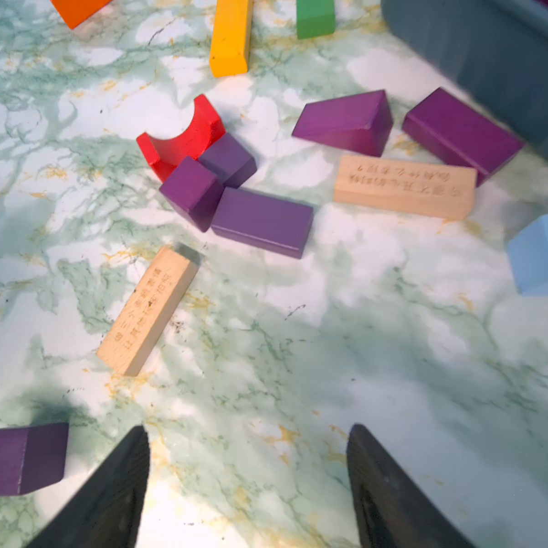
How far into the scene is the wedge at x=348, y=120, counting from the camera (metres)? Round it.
It's about 0.20 m away.
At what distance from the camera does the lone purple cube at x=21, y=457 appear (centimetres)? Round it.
Estimated at 16 cm.
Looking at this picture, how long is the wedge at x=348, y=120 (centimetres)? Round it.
Probably 6 cm.
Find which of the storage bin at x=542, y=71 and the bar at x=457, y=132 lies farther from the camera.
The bar is the farther one.
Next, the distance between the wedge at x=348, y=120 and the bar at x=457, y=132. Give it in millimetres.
I get 64 mm.
